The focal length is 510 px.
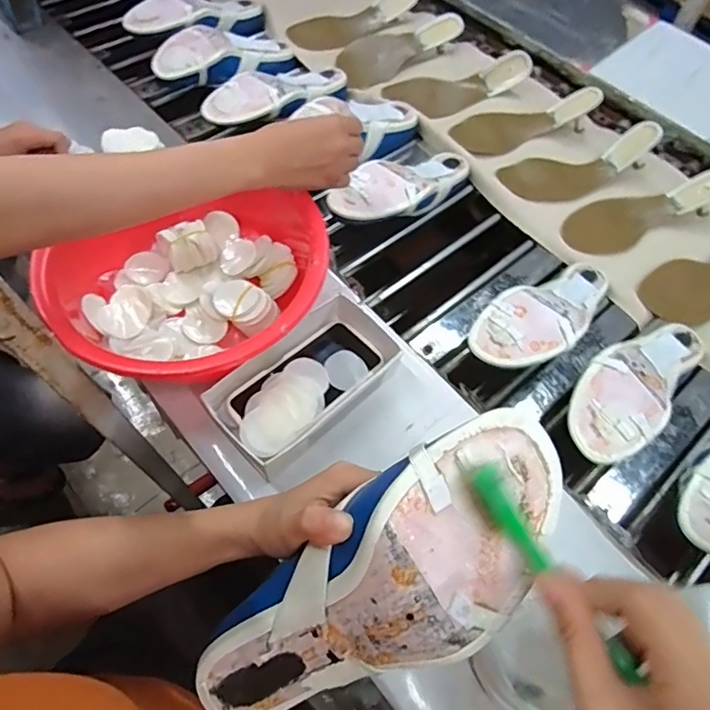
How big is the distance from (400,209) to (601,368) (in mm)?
314

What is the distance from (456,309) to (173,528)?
45.0 cm

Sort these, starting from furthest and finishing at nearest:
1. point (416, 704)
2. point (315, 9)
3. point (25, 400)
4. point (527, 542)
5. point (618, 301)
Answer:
point (315, 9)
point (618, 301)
point (25, 400)
point (416, 704)
point (527, 542)

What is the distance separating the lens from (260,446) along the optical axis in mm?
491

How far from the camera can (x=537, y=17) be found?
1000 millimetres

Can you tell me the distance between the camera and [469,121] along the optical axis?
87.6 centimetres

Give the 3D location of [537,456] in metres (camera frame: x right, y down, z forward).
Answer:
(0.099, 0.055, 0.277)

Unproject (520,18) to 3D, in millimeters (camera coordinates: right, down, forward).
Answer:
(325, -658, 1002)

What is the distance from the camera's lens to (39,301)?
47.1cm

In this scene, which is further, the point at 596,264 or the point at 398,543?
the point at 596,264

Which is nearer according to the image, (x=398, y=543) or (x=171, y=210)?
(x=398, y=543)

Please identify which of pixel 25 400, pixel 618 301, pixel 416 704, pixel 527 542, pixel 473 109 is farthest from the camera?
pixel 473 109

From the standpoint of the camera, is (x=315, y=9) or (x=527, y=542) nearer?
(x=527, y=542)

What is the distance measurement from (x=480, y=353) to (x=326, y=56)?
687 millimetres

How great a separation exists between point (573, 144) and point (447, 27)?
1.098 ft

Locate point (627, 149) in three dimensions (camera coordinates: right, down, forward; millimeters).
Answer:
(427, -322, 803)

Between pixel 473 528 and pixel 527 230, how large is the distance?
594mm

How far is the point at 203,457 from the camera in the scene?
0.53 metres

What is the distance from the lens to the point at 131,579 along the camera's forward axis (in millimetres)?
356

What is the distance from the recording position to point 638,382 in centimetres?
54.1

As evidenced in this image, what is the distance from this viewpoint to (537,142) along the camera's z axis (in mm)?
860

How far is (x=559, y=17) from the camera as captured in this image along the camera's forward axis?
99.5cm

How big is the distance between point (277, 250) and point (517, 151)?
1.612ft
